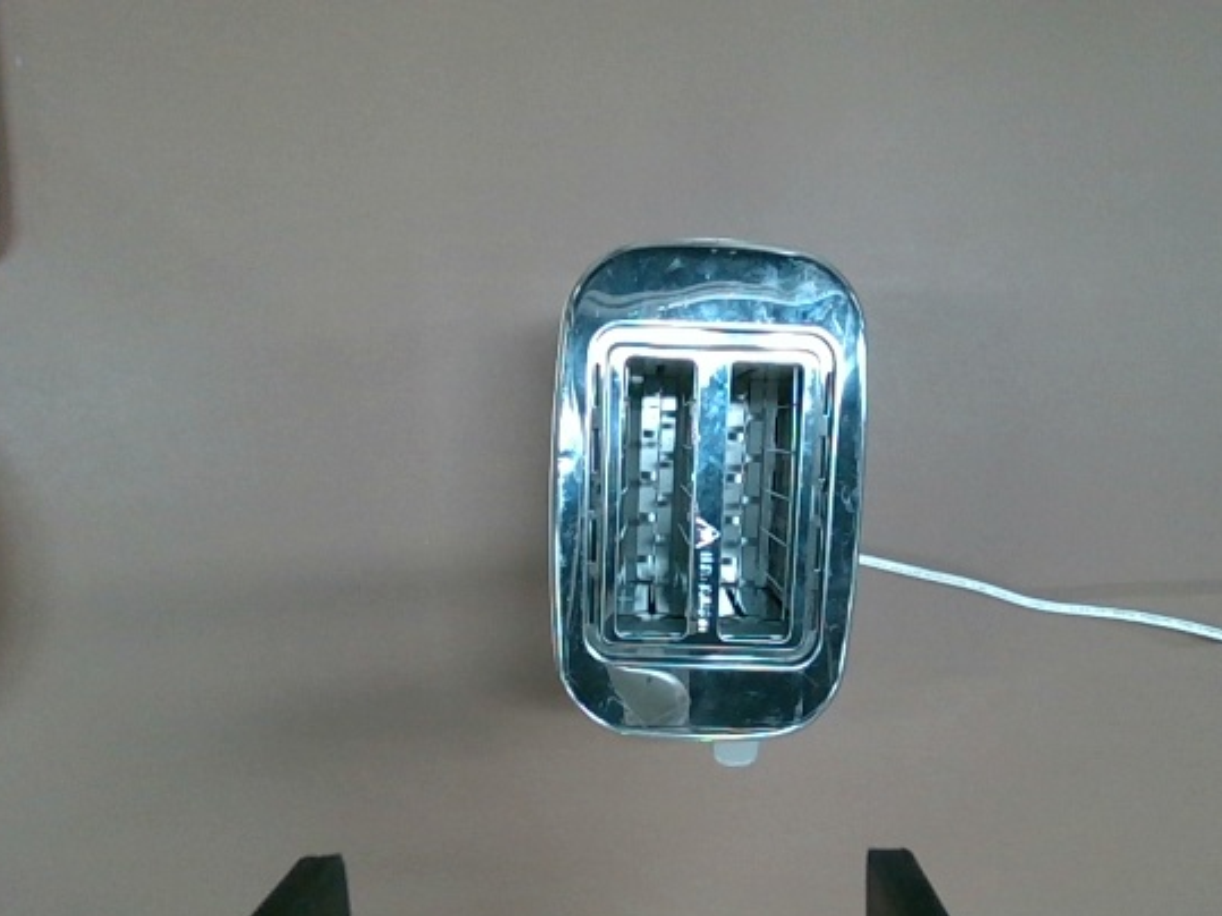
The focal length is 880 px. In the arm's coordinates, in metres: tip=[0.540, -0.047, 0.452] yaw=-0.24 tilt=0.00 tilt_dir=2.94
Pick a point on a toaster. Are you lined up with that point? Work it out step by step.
Toaster: pixel (710, 515)
Going straight down, the gripper lands at: (641, 598)
Offset right in the image ≈ 0.036 m
Offset up in the image ≈ 0.042 m
Image right, in the arm's axes = (cos(yaw), sin(yaw)) = (cos(-0.24), sin(-0.24)) = (0.971, -0.238)
Image up, in the arm's axes = (-sin(yaw), cos(yaw)) = (0.238, 0.971)
Move = offset right · image right + offset up · image up = 0.036 · (0.971, -0.238) + 0.042 · (0.238, 0.971) = (0.045, 0.032) m
Goal = tip + move = (0.540, -0.047) + (0.045, 0.032) = (0.585, -0.015) m
Length of the move = √(0.045² + 0.032²) = 0.055 m
Lined up (within 0.02 m)? 0.055 ≥ 0.02, so no
